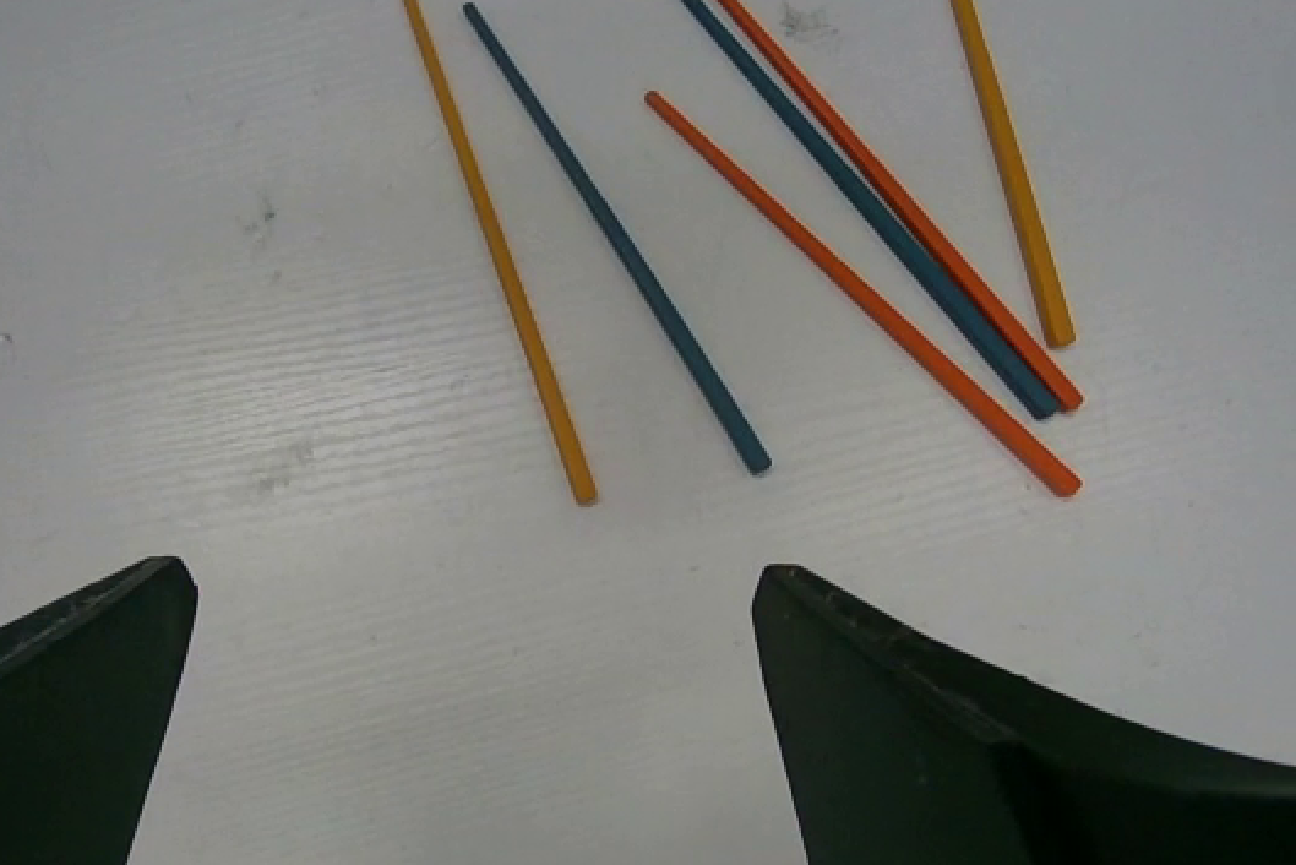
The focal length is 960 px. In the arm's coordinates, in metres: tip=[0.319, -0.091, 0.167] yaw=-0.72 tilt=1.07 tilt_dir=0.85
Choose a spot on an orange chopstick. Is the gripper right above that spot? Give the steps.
Orange chopstick: at (1052, 471)
Spot straight below the gripper: (492, 618)
Gap right in the image ≈ 0.173 m
Gap up in the image ≈ 0.045 m
Image right, in the arm's axes = (cos(yaw), sin(yaw)) = (cos(-0.72), sin(-0.72)) = (0.752, -0.659)
Image up, in the arm's axes = (-sin(yaw), cos(yaw)) = (0.659, 0.752)
Move = gap right * image right + gap up * image up = 0.173 * (0.752, -0.659) + 0.045 * (0.659, 0.752) = (0.160, -0.080) m
Target = tip + move = (0.319, -0.091) + (0.160, -0.080) = (0.479, -0.171) m
Distance to move = sqrt(0.160^2 + (-0.080)^2) = 0.179 m
Lined up (within 0.02 m)? 0.179 >= 0.02, so no
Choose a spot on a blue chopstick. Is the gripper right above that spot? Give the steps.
Blue chopstick: at (1020, 378)
Spot straight below the gripper: (492, 618)
Gap right in the image ≈ 0.166 m
Gap up in the image ≈ 0.075 m
Image right, in the arm's axes = (cos(yaw), sin(yaw)) = (cos(-0.72), sin(-0.72)) = (0.752, -0.659)
Image up, in the arm's axes = (-sin(yaw), cos(yaw)) = (0.659, 0.752)
Move = gap right * image right + gap up * image up = 0.166 * (0.752, -0.659) + 0.075 * (0.659, 0.752) = (0.174, -0.053) m
Target = tip + move = (0.319, -0.091) + (0.174, -0.053) = (0.493, -0.144) m
Distance to move = sqrt(0.174^2 + (-0.053)^2) = 0.182 m
Lined up (within 0.02 m)? 0.182 >= 0.02, so no
